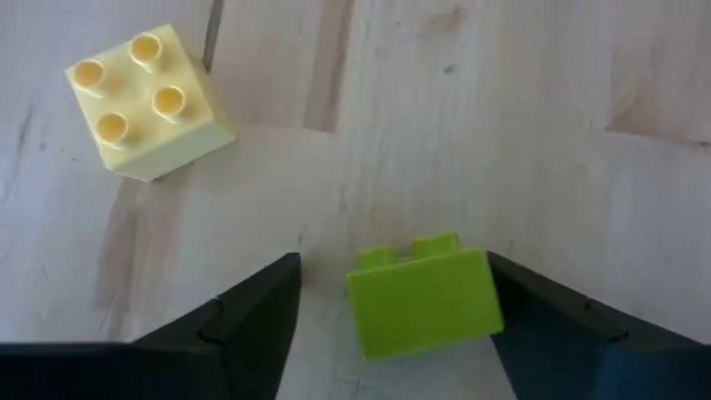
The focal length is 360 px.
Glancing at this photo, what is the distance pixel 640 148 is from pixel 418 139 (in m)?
0.072

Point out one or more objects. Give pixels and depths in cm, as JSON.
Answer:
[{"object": "yellow brick", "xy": [149, 102], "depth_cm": 9.6}, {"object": "green brick", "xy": [422, 302], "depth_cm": 7.8}]

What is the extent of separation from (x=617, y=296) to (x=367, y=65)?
0.107 m

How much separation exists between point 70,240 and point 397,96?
112mm

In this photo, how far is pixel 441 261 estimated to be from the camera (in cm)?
7.9

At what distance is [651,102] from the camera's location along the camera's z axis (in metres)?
0.116

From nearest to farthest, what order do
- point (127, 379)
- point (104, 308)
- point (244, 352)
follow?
point (127, 379), point (244, 352), point (104, 308)

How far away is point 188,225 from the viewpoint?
0.365 feet

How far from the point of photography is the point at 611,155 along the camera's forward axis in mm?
114

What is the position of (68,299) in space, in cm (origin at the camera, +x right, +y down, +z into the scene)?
(-8.8, 2.9, 10.8)

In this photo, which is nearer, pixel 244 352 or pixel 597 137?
pixel 244 352

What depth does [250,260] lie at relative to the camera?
4.34 inches

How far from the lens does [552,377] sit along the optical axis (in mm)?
71

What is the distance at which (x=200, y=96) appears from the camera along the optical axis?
97 millimetres

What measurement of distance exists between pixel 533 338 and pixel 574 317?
0.014m

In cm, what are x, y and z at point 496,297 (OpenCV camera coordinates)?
(3.0, 2.1, 7.9)

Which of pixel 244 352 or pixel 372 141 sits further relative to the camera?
pixel 372 141

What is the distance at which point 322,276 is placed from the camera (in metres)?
0.110
